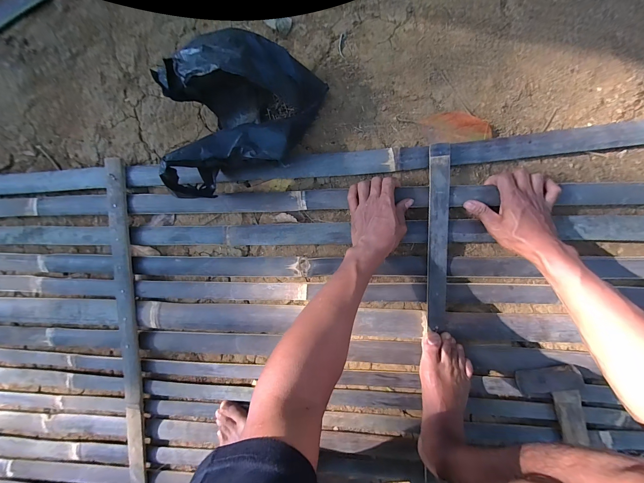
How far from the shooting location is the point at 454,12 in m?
0.431

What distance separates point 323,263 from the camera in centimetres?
50.3

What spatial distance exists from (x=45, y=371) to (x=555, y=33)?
1151mm

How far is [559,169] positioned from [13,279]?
3.466ft

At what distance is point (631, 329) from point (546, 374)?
9.05 inches

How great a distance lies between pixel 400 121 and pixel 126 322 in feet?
2.088

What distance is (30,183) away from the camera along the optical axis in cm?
53.8

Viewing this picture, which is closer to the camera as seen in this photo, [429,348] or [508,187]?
[508,187]

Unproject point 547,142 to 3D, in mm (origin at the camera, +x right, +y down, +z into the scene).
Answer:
(350, -154, 426)

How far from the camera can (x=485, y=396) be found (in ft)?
1.642

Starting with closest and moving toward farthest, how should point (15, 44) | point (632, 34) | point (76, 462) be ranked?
1. point (632, 34)
2. point (15, 44)
3. point (76, 462)

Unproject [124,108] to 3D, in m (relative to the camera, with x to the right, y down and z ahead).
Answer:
(-0.380, -0.256, 0.526)

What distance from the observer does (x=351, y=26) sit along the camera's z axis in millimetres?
459

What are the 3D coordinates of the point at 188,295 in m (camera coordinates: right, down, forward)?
(-0.262, 0.106, 0.538)

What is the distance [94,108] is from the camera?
1.763 feet

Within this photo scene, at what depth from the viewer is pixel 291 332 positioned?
297 millimetres

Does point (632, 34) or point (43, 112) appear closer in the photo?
point (632, 34)

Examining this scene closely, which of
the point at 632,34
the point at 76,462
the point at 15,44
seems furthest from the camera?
the point at 76,462

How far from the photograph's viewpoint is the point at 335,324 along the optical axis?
12.15 inches

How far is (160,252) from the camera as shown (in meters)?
0.560

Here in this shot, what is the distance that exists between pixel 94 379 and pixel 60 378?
0.202 feet

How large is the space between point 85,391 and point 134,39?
0.737m

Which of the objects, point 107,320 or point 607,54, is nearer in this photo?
point 607,54
